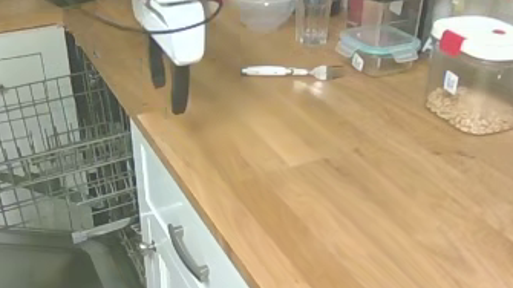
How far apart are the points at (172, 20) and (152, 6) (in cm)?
10.0
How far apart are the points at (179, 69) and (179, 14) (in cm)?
9.6
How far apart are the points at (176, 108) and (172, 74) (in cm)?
5.5
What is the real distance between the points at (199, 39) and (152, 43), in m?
0.151
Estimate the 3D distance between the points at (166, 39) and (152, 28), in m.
0.060
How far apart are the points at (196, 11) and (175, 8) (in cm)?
2.7
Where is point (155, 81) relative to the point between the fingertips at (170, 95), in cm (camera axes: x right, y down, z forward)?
-2.6, -2.2, 2.3
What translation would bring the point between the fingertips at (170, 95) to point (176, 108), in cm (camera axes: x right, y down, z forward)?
1.4, 2.0, -4.3
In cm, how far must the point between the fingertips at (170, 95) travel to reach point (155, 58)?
6.0
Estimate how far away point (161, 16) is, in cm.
78.3
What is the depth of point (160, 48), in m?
0.888
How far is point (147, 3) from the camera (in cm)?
83.0
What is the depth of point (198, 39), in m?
0.749
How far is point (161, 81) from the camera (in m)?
0.916
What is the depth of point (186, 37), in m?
0.741
